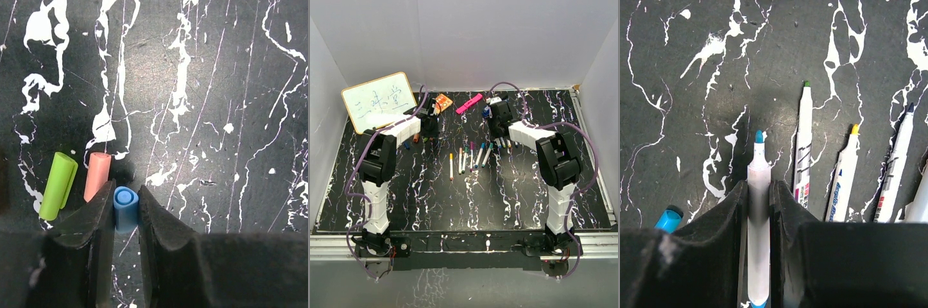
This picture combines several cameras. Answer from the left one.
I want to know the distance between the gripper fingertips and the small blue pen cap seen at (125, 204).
25 mm
